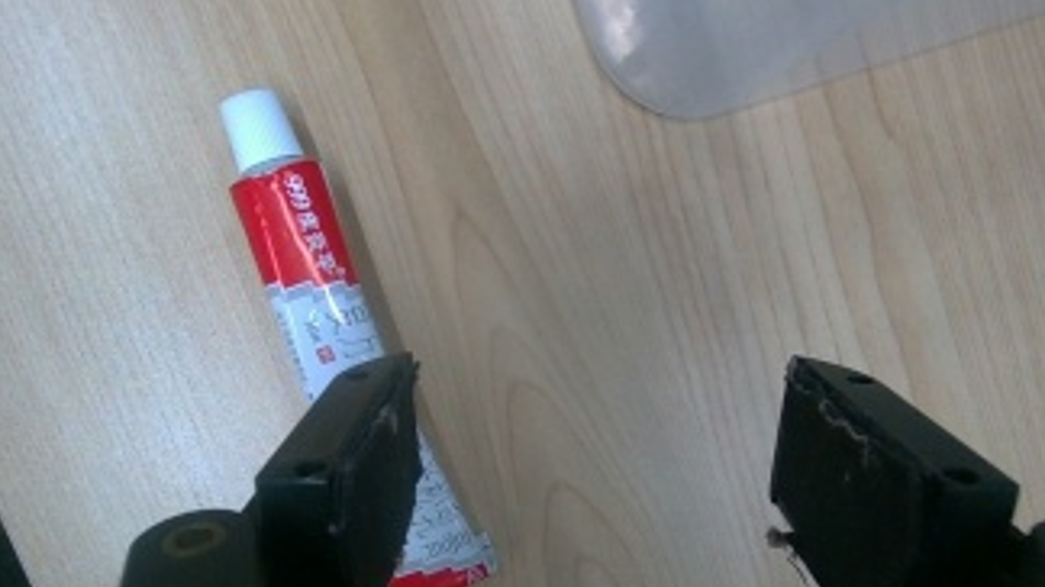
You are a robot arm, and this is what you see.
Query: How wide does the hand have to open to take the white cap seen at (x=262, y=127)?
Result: 1.3 cm.
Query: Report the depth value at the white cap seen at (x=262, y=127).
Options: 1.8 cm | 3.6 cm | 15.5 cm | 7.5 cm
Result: 15.5 cm
